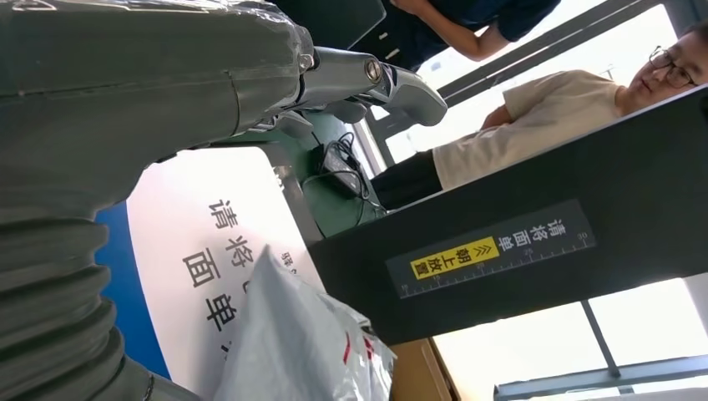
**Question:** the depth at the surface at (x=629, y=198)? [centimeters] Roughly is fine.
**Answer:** Approximately 31 centimeters.

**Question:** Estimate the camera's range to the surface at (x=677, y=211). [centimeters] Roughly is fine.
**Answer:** About 29 centimeters.

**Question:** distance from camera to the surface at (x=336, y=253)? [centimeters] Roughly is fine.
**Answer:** I'd say 43 centimeters.

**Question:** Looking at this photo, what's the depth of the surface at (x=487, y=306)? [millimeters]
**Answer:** About 368 millimeters.

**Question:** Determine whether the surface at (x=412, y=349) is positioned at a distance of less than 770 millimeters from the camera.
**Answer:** yes

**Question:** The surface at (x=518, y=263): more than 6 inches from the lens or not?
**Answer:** yes

